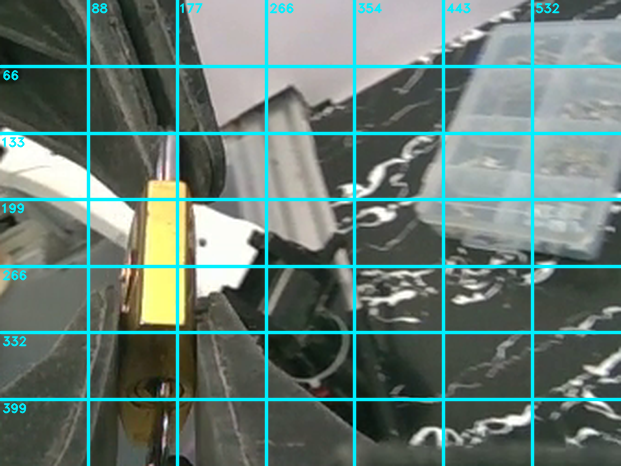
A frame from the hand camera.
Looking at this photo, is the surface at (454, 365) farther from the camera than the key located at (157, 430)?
yes
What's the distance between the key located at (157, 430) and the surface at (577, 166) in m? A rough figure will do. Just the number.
0.56
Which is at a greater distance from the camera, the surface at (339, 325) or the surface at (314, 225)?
surface at (314, 225)
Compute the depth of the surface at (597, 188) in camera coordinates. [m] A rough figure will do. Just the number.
0.62
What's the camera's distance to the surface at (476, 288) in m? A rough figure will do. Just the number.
0.65
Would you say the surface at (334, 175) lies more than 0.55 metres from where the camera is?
yes
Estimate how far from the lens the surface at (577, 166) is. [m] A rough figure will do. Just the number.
0.63
